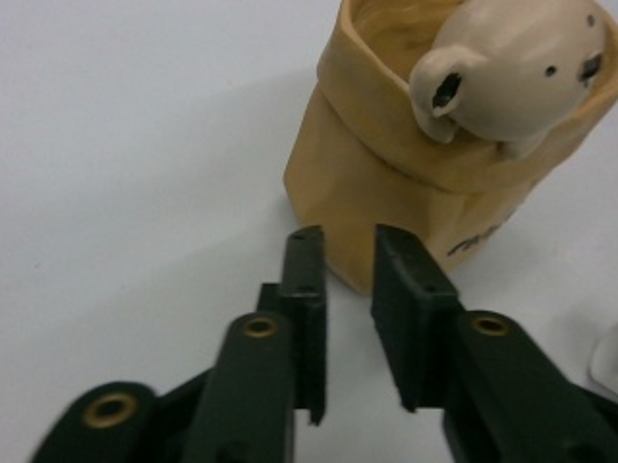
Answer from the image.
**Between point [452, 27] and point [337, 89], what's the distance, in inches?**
1.4 in

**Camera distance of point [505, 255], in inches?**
6.4 in

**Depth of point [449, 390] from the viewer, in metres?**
0.073 m

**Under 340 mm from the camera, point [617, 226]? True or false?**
true

